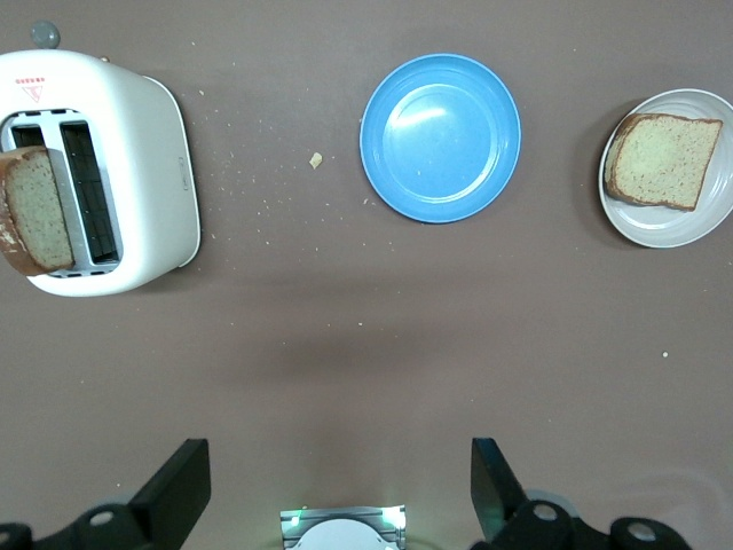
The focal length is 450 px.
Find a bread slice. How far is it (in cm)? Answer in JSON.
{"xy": [34, 237], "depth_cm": 36.9}
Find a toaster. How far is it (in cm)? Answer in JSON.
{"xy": [108, 123], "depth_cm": 39.2}
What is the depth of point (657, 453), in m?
0.694
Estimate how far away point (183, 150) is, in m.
0.526
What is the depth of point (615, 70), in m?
0.556
